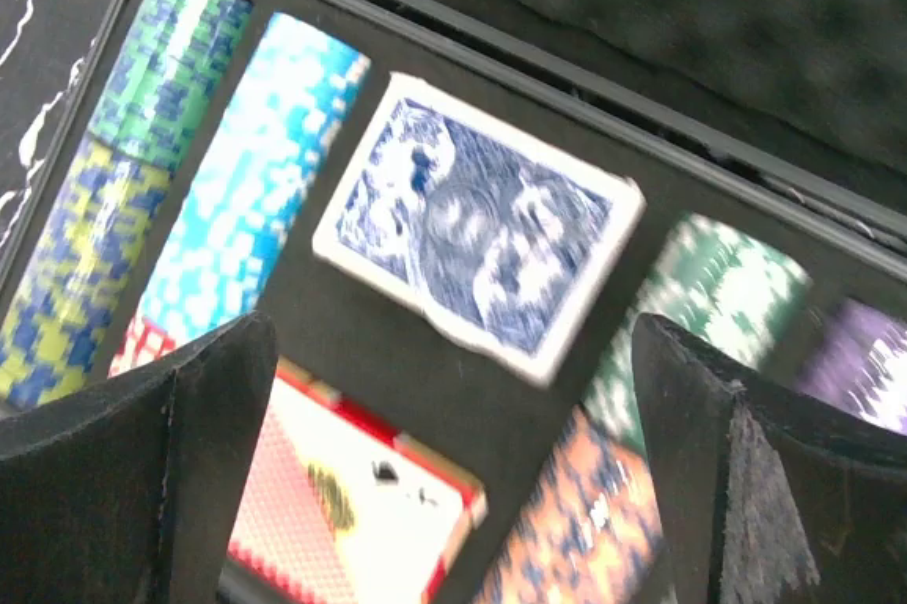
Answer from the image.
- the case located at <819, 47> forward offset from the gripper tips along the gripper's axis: 0.06m
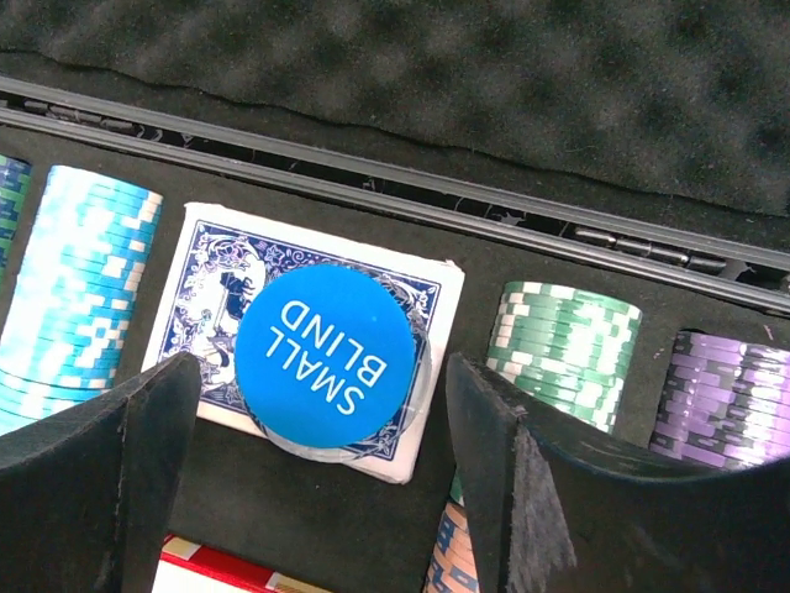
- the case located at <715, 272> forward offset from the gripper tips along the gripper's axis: 0.02m
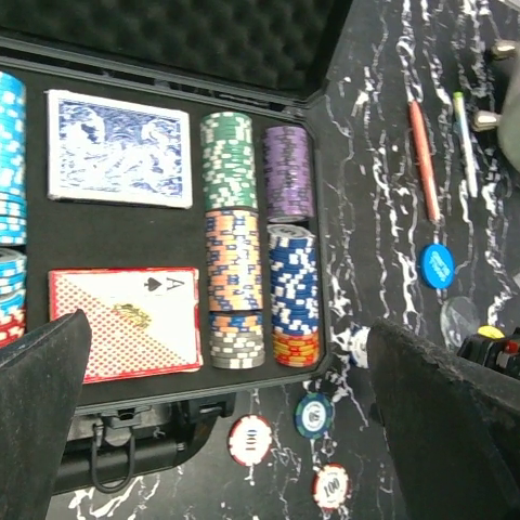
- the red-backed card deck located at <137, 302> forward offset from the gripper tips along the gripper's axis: 0.08m
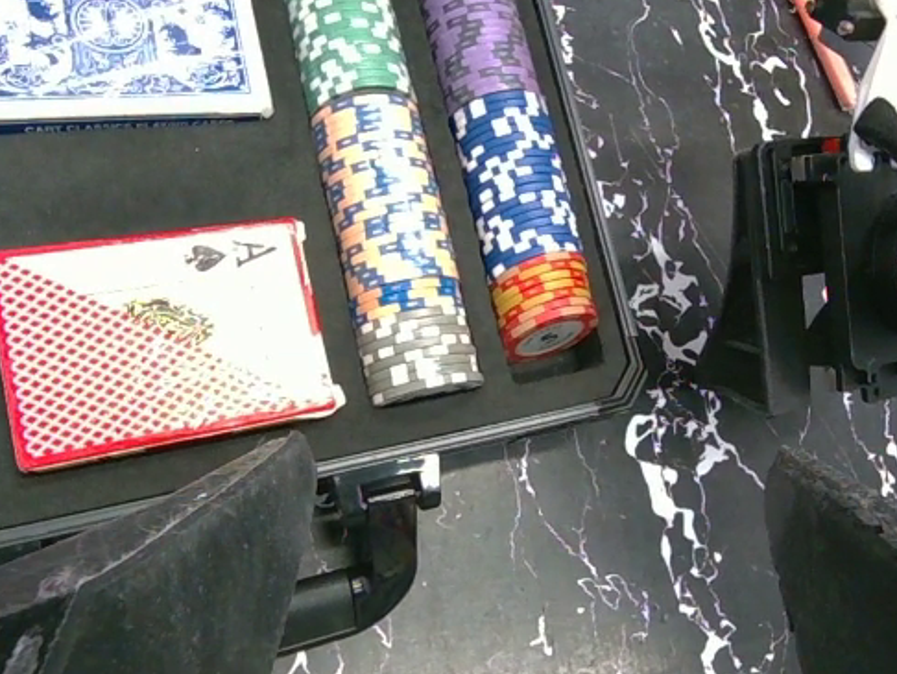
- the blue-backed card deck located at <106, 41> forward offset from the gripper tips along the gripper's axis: 0.16m
